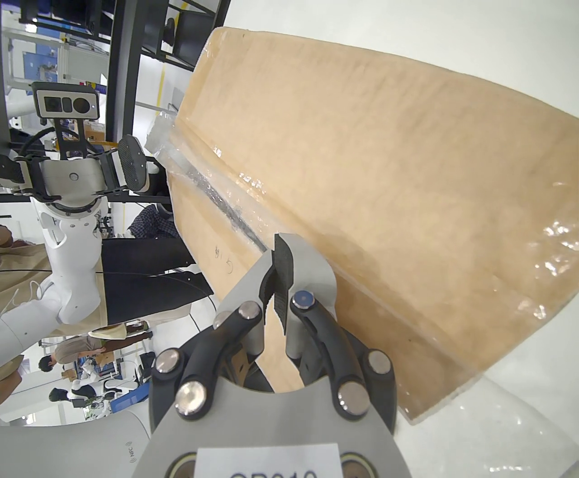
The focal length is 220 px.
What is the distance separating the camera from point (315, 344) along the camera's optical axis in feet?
0.239

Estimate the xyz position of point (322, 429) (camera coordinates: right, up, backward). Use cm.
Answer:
(0.9, -4.5, -5.2)

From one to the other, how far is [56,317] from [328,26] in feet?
2.362

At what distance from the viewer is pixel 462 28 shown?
0.181 meters

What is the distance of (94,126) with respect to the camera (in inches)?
57.27

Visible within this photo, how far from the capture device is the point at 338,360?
0.063 metres

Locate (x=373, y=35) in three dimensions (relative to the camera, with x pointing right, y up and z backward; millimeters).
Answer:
(108, 248, -243)

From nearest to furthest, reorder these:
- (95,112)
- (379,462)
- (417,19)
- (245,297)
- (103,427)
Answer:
(379,462) → (245,297) → (417,19) → (95,112) → (103,427)

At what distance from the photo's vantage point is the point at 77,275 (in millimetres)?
394

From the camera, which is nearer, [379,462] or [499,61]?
[379,462]

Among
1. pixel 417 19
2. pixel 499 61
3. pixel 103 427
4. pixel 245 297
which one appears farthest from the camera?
pixel 103 427

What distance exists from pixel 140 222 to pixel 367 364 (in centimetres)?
147.0

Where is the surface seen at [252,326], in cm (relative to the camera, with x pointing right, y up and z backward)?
(-1.1, -3.0, -7.8)

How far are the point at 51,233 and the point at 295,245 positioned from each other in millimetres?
433

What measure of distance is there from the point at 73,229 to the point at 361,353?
1.458ft

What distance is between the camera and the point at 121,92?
562 millimetres

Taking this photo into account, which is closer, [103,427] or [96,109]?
[96,109]

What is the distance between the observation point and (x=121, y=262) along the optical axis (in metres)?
0.726

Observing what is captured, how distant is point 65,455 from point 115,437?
0.084 metres

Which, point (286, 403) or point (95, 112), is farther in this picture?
point (95, 112)

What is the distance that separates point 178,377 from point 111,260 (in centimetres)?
83.9

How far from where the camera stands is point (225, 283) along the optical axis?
213 millimetres

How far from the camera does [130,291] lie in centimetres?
73.8
